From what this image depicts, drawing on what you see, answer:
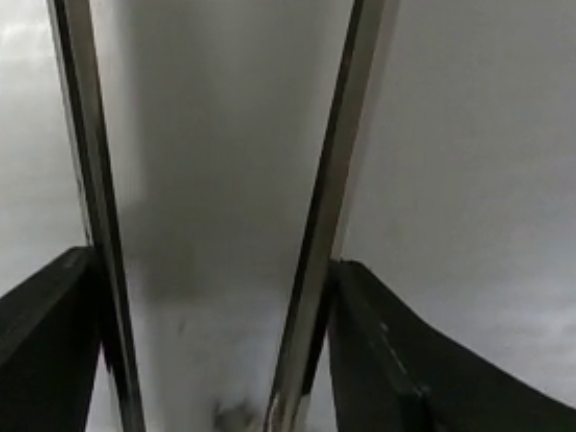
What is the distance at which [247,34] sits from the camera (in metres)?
0.14

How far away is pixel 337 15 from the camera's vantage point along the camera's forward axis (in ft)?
0.46

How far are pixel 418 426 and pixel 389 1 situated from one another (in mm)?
84

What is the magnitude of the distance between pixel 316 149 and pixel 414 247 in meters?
0.03

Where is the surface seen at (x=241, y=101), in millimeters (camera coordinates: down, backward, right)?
(-20, -145, -8)

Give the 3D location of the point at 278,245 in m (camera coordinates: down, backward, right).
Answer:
(0.005, -0.155, -0.002)

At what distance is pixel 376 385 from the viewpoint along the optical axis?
0.10m

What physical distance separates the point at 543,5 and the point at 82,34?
7.9cm

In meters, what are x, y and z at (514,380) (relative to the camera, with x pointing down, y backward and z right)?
(0.018, -0.092, 0.025)

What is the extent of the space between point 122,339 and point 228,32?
0.200ft

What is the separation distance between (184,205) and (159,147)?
12 mm

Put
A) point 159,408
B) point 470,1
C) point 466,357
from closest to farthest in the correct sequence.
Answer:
point 466,357, point 470,1, point 159,408

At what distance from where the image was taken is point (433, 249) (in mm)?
155

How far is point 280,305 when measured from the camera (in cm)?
15.9

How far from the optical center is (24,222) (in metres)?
0.15

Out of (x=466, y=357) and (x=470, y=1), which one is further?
(x=470, y=1)

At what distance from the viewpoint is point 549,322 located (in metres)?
0.16

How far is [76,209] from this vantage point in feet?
0.50

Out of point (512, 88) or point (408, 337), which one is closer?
point (408, 337)

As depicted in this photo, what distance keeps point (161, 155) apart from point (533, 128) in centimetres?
6.6

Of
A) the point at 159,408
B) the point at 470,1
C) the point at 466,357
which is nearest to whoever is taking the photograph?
the point at 466,357

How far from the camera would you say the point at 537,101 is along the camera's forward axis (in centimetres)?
14.5
